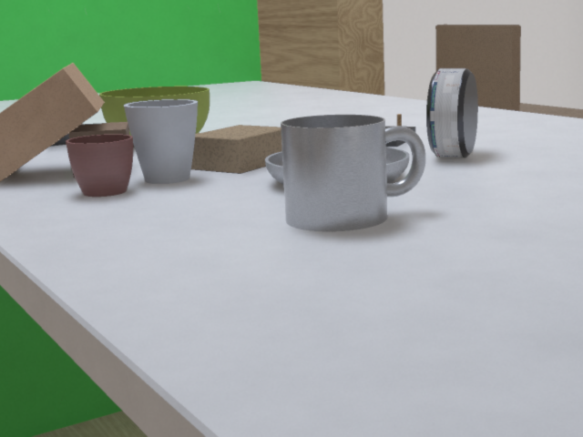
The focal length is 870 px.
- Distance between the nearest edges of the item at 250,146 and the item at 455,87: 138 millimeters
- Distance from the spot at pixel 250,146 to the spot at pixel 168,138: 87 millimeters
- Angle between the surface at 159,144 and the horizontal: 79°
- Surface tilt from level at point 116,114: 81°
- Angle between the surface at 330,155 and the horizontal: 90°
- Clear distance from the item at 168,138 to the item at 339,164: 159 millimeters
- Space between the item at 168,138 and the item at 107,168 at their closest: 9 millimeters
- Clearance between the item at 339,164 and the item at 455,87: 178 millimeters
